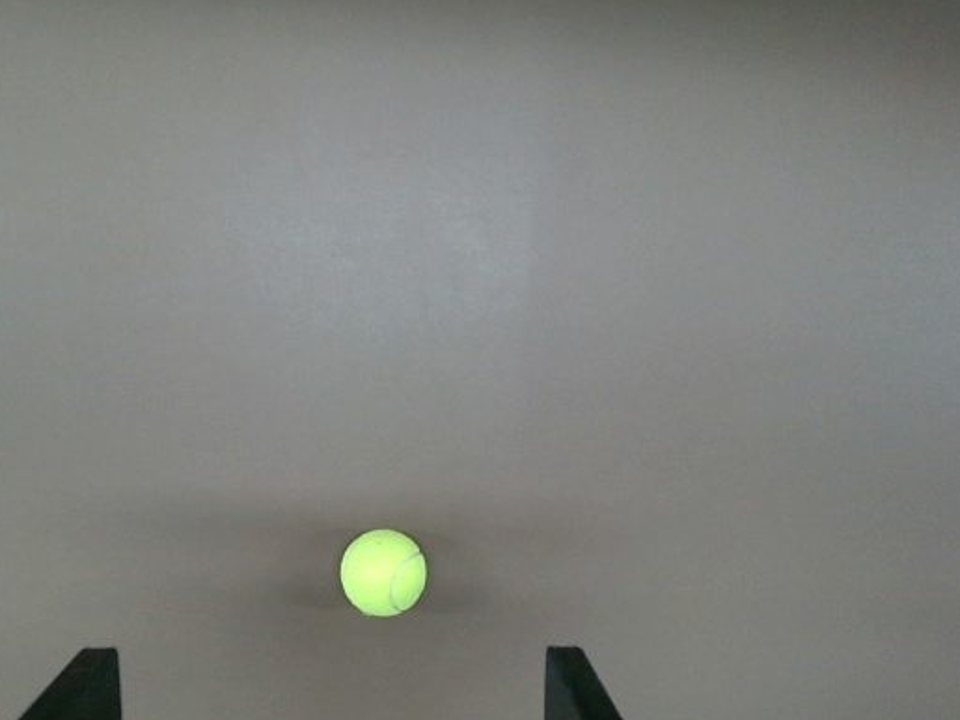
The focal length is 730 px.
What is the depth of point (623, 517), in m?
0.585
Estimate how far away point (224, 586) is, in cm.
59.9
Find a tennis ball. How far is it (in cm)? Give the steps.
Location: (384, 575)
Opposite edges: (384, 528), (384, 616)
Apparent size = 616 - 528 = 88 px
Physical size ~ 6.4 cm
Distance = focal length * physical size / apparent size = 730 * 6.4 / 88 = 53.1 cm
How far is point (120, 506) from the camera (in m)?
0.596
